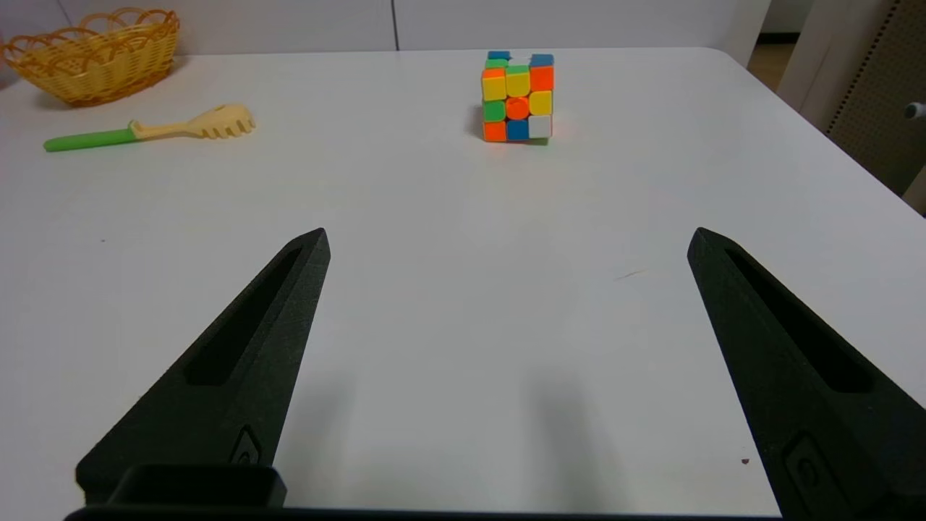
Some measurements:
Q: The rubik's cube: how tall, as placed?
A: It stands 62 millimetres high.
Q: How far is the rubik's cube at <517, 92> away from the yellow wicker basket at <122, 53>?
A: About 409 millimetres.
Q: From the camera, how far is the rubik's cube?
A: 371 millimetres from the camera.
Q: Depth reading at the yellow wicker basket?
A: The yellow wicker basket sits about 471 millimetres away.
